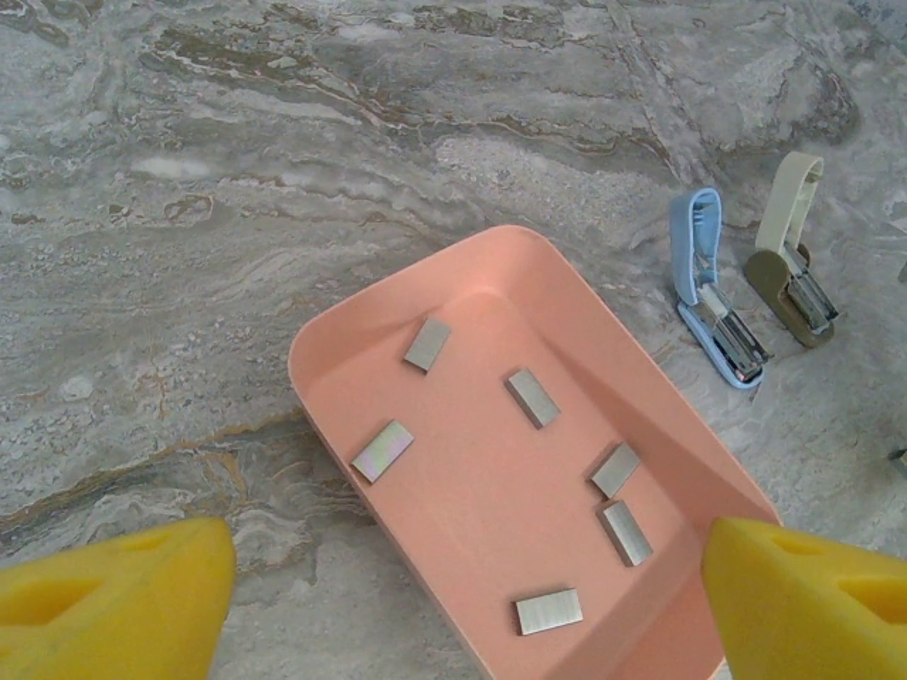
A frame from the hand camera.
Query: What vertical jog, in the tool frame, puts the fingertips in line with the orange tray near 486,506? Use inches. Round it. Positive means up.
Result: -4
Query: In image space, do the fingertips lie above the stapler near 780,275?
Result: no
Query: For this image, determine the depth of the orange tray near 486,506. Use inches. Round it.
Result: 9
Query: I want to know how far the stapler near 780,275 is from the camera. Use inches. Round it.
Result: 13
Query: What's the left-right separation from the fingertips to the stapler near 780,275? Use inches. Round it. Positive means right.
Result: 7
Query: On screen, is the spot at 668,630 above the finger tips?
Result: no
